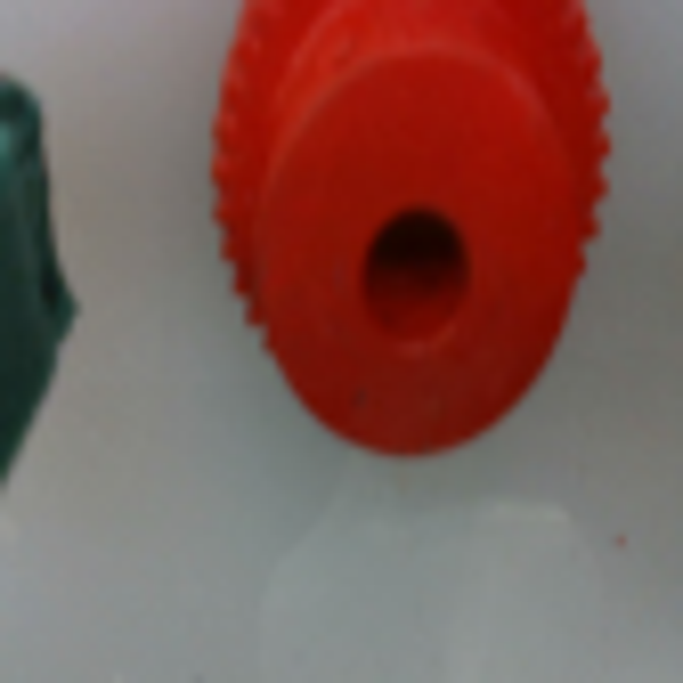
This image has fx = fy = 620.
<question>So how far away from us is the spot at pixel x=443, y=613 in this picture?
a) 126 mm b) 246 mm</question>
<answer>b</answer>
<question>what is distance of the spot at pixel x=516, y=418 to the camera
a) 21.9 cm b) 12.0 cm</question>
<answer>a</answer>
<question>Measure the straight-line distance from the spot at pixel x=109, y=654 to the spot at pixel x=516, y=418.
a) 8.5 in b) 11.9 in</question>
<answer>a</answer>
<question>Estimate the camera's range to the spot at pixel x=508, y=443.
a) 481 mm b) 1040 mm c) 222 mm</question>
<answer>c</answer>
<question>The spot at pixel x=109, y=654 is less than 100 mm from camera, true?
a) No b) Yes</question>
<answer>a</answer>
